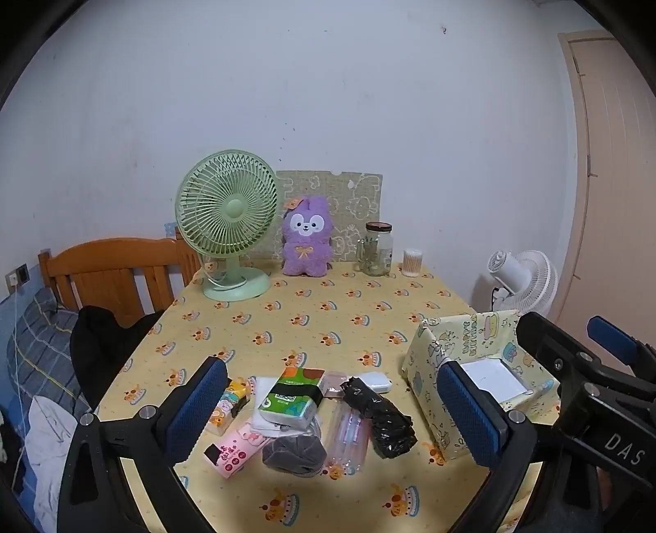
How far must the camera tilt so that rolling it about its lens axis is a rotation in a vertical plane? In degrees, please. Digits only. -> 20
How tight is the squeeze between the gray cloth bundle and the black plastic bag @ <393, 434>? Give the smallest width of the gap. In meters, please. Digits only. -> 0.063
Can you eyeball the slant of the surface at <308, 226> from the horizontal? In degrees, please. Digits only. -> 53
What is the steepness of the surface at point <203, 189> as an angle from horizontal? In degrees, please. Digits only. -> 90
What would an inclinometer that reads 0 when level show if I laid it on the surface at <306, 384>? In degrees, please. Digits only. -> 13
